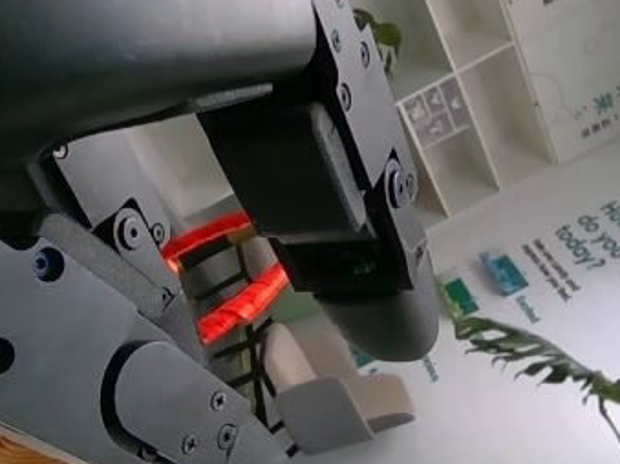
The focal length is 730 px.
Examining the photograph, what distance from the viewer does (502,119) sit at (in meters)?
4.290

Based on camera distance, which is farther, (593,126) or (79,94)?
(593,126)

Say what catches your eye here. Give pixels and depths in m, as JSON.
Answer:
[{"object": "floor sign", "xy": [604, 242], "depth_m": 3.588}]

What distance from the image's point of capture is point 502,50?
3931mm

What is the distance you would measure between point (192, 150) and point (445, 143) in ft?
4.821

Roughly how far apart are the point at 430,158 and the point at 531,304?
1201mm

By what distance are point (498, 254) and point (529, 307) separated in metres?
0.470

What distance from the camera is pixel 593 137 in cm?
419.1

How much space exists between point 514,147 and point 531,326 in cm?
138.3

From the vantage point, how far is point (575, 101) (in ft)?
13.319

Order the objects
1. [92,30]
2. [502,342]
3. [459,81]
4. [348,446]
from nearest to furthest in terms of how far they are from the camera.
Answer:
[92,30] → [502,342] → [348,446] → [459,81]

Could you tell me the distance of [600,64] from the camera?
3970 mm

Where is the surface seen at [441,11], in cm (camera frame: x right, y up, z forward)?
(71.3, 119.2, 398.9)

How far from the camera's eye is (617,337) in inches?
122.75

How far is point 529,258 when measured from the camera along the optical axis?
3.754 m

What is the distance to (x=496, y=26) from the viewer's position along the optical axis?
3.914m

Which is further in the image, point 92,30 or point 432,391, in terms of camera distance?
point 432,391

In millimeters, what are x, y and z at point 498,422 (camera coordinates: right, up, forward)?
(792, -807, 3019)
